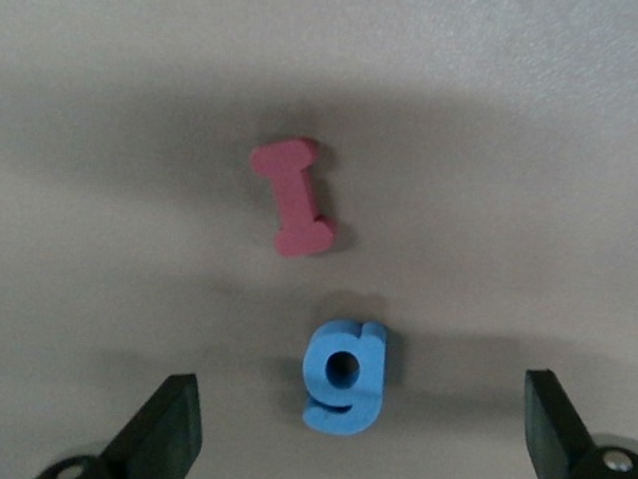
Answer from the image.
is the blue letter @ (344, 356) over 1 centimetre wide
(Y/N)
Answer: Y
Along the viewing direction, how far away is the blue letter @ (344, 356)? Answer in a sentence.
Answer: I'd say 16.8 centimetres.
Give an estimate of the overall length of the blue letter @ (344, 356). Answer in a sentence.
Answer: That's around 3.4 centimetres.
